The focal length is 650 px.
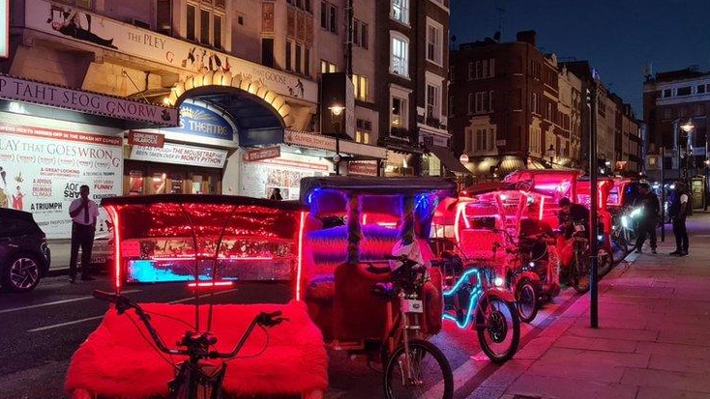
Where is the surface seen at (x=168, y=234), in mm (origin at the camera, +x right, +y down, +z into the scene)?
(-1382, 260, 4826)

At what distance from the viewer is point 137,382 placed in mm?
4050

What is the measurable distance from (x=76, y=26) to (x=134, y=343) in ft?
54.2

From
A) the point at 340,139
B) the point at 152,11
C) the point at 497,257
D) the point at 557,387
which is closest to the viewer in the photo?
the point at 557,387

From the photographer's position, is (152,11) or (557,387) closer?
(557,387)

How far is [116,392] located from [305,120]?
84.8 feet

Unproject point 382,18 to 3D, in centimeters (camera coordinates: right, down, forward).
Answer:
(148, -965, 3472)

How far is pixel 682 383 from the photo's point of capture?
6.06 meters

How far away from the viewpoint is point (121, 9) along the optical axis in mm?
20702

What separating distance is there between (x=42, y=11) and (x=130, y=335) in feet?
52.8

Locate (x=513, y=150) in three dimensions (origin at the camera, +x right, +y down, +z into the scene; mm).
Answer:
(11998, -3736, 48829)

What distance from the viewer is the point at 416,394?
534 centimetres

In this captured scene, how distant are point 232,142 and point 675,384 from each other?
21.6 metres

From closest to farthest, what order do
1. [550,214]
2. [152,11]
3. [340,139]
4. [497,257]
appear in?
[497,257] < [550,214] < [152,11] < [340,139]

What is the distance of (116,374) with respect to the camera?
4039 millimetres

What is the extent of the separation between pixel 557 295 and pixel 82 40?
1488 cm

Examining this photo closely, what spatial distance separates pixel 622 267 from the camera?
16.4m

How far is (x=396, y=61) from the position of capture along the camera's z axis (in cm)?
3603

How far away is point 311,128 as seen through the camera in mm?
29524

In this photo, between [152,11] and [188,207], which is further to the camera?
[152,11]

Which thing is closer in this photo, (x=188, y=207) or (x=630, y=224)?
(x=188, y=207)

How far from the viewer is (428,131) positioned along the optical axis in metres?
38.6

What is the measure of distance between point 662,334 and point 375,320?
4177 mm
